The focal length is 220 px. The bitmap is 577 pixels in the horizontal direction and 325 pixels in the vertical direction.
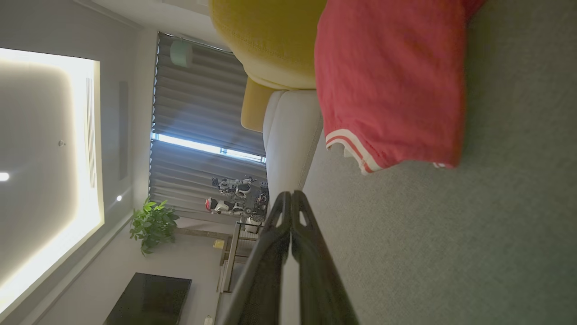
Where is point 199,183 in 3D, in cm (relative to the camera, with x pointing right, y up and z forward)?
(-162.7, -5.8, 401.2)

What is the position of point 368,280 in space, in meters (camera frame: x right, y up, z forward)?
(0.073, -0.093, 0.203)

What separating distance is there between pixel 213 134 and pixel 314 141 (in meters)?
3.494

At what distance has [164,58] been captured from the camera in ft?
10.771

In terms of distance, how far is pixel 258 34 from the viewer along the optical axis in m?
0.490

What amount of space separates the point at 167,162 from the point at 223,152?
0.968 meters

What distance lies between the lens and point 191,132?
3709mm

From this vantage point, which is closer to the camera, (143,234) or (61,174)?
(61,174)

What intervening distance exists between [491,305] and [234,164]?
4.054 m

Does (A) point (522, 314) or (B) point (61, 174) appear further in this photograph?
(B) point (61, 174)

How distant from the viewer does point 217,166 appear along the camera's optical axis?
3.970 m

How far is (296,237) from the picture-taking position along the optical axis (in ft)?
0.253

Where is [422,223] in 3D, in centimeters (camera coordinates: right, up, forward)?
(9.8, -3.2, 16.2)

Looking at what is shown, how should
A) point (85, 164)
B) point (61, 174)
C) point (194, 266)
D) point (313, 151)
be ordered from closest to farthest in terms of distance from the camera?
point (313, 151), point (61, 174), point (85, 164), point (194, 266)

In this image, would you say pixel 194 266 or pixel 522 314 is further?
pixel 194 266

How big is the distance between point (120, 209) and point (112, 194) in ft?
1.212

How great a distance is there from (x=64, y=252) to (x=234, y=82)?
3.152m

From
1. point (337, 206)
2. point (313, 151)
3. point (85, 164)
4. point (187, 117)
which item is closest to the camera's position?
point (337, 206)

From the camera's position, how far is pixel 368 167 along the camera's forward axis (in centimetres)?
16.9

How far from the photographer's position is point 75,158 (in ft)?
7.872

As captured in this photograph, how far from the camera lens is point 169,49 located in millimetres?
3254

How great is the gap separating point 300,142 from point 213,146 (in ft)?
11.332

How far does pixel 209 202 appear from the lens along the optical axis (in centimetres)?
390.5
